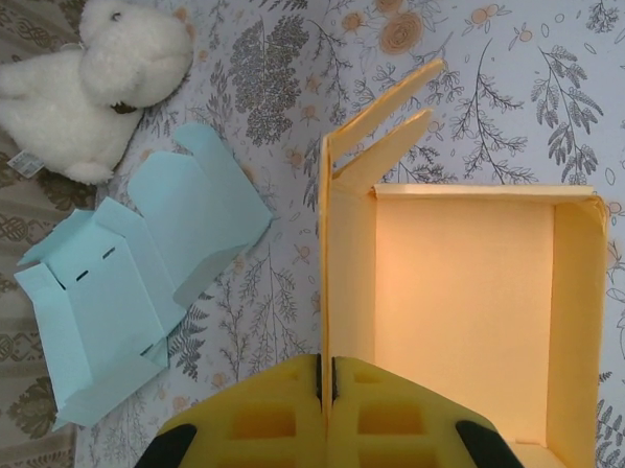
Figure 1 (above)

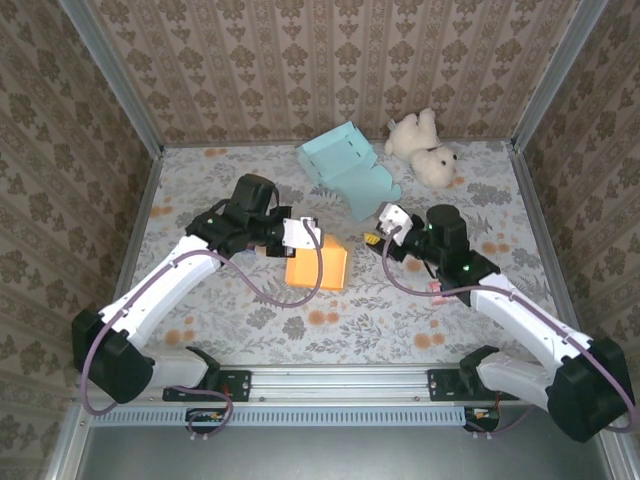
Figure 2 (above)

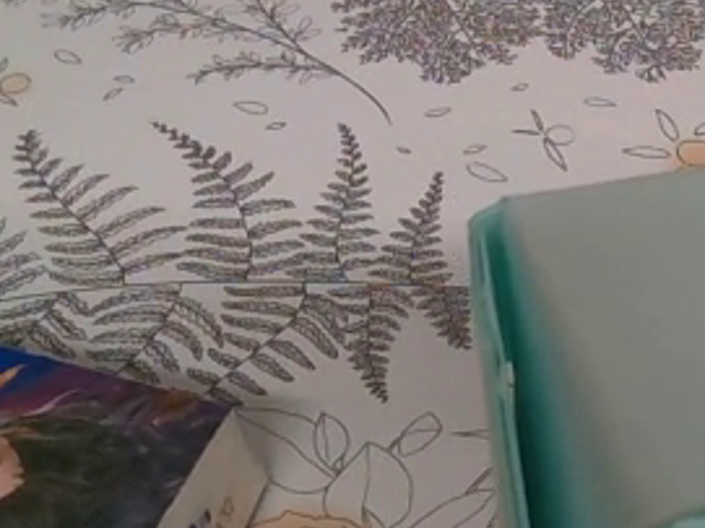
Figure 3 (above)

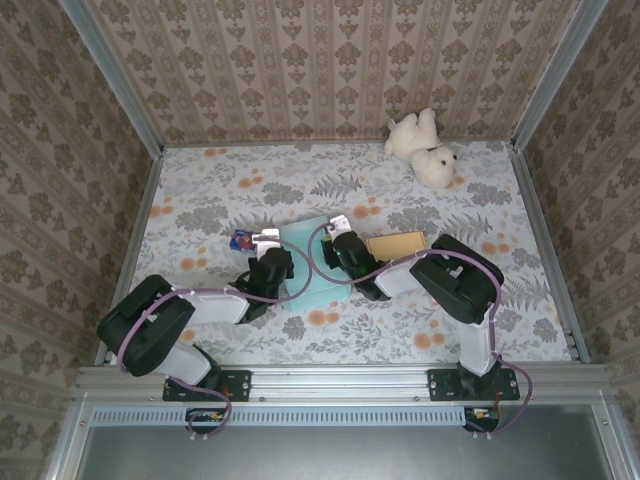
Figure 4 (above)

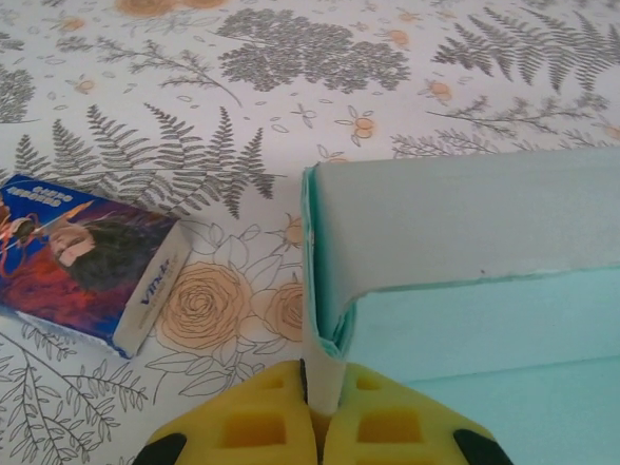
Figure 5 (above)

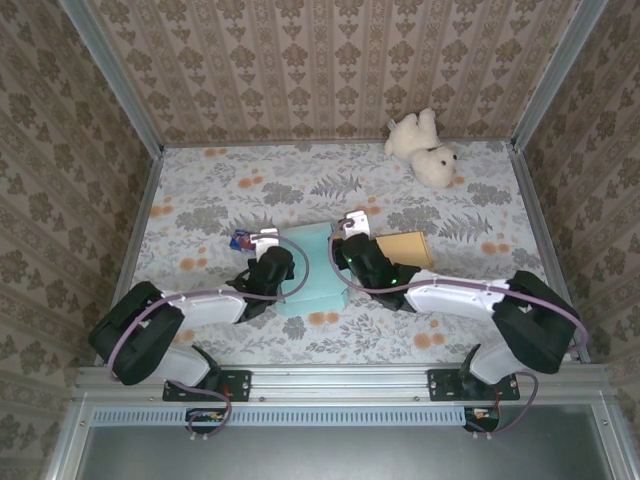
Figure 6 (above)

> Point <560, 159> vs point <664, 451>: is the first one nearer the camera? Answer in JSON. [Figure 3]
{"result": false}
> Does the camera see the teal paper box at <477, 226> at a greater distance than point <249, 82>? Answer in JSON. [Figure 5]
{"result": false}
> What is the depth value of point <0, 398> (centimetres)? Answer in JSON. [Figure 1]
{"result_cm": 46.1}
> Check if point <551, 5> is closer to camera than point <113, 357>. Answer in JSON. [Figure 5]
{"result": false}
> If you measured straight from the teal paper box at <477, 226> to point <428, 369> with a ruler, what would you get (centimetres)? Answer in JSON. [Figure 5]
{"result_cm": 9.2}
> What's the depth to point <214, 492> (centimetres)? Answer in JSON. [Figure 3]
{"result_cm": 16.3}
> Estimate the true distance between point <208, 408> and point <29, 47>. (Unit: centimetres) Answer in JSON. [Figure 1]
{"result_cm": 67.7}
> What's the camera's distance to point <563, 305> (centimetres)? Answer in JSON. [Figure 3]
{"result_cm": 8.1}
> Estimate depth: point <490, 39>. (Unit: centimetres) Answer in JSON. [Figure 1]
{"result_cm": 30.4}
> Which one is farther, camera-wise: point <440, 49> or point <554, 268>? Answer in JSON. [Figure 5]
{"result": "point <440, 49>"}
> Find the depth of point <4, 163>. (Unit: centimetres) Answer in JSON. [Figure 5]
{"result_cm": 20.5}
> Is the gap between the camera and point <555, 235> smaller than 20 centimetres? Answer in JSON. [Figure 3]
{"result": true}
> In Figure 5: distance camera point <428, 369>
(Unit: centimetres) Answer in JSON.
{"result_cm": 14.2}
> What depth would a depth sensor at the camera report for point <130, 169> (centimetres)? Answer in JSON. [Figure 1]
{"result_cm": 52.8}
